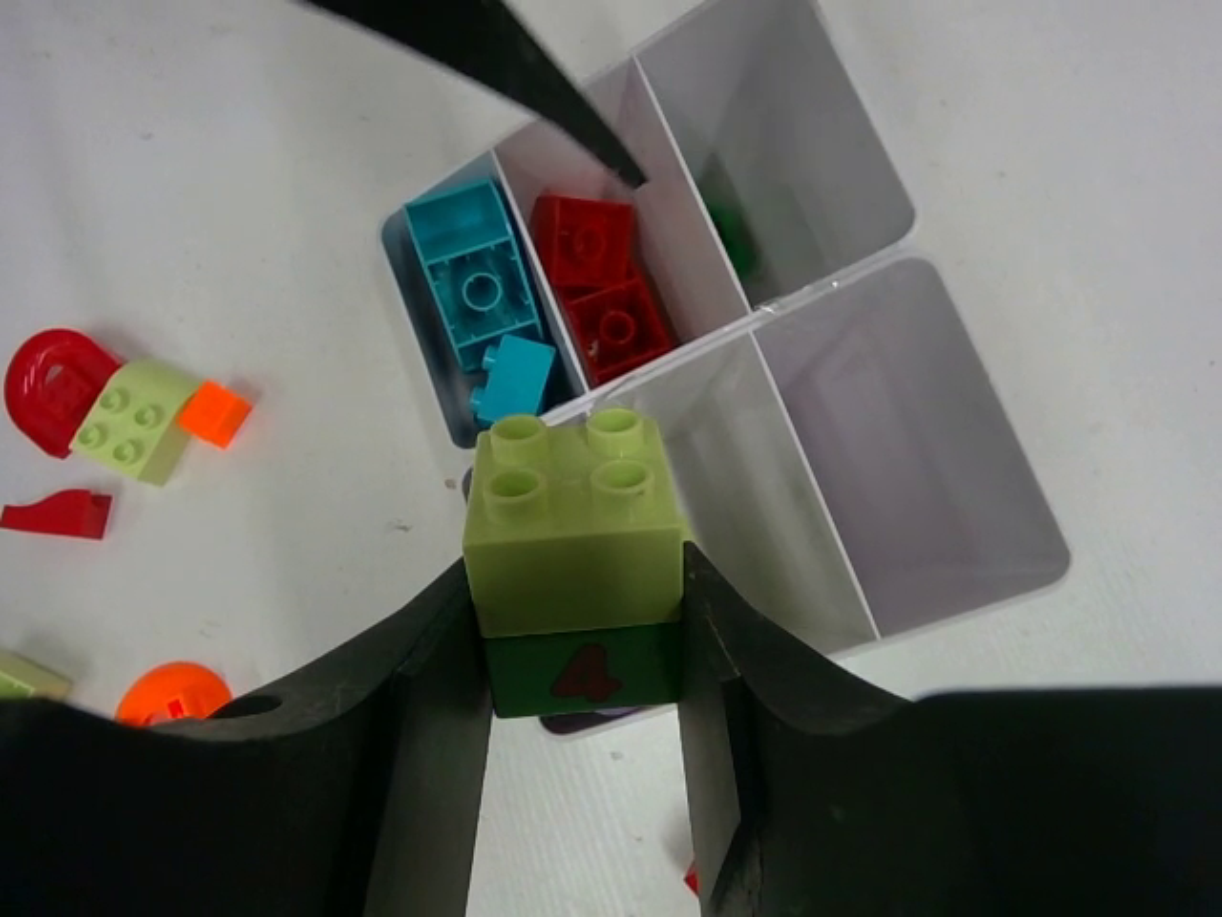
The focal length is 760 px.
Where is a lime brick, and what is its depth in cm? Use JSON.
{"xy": [575, 524], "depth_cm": 10.8}
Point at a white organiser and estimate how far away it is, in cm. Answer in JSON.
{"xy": [854, 478], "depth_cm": 29.2}
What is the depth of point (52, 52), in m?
0.352
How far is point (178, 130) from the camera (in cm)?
34.6
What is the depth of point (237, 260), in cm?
33.5
